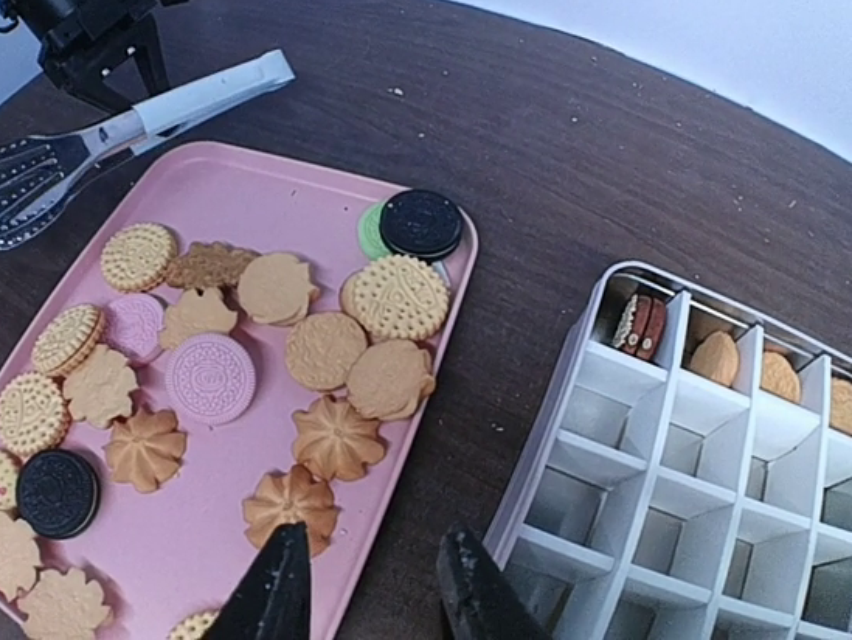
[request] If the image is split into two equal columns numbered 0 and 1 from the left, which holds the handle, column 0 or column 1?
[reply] column 0
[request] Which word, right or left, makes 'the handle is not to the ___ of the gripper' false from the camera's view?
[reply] left
